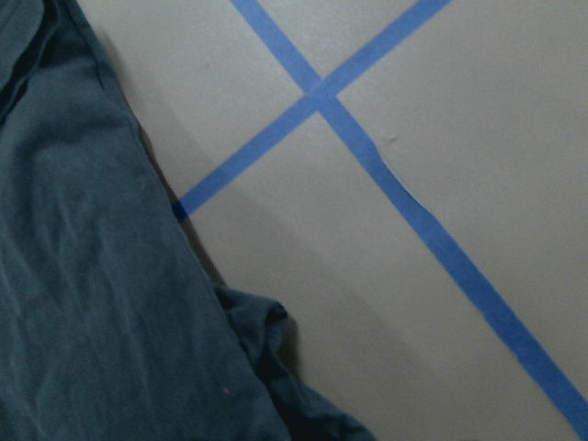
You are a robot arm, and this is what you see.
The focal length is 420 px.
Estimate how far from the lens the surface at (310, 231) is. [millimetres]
184 millimeters

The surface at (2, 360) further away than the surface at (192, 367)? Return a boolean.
true

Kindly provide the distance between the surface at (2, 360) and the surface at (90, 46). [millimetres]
166 millimeters

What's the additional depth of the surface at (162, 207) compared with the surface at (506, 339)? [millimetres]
33 millimeters

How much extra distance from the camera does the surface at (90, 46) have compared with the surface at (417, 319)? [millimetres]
53 millimeters

